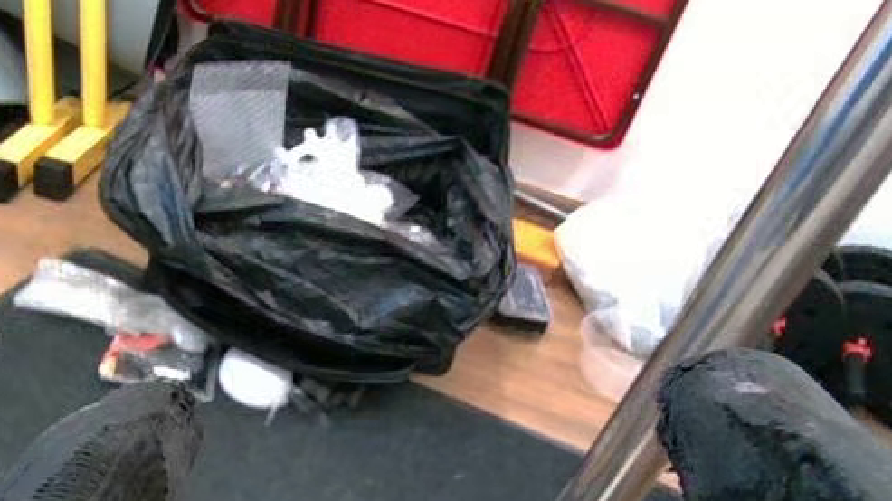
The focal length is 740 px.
Before I pick it up, is the black bag at pixel column 321, row 292 wider than 1.1 meters?
A. Yes B. No
-> B
distance camera the black bag at pixel column 321, row 292
A. 0.840 meters B. 0.448 meters C. 1.575 meters
-> A
